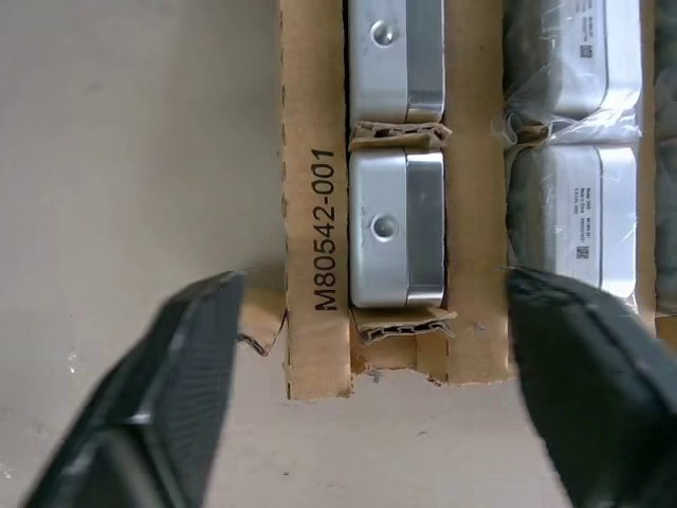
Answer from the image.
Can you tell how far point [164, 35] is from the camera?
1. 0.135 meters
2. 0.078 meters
1. 0.135 meters

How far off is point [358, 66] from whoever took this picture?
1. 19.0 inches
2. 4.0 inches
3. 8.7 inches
2. 4.0 inches

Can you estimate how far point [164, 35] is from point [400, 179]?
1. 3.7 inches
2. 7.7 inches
1. 3.7 inches

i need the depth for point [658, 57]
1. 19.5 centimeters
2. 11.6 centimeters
2. 11.6 centimeters

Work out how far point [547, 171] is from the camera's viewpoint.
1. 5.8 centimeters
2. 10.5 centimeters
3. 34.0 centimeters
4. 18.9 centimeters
2. 10.5 centimeters

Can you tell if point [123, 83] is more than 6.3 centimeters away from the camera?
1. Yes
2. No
1. Yes

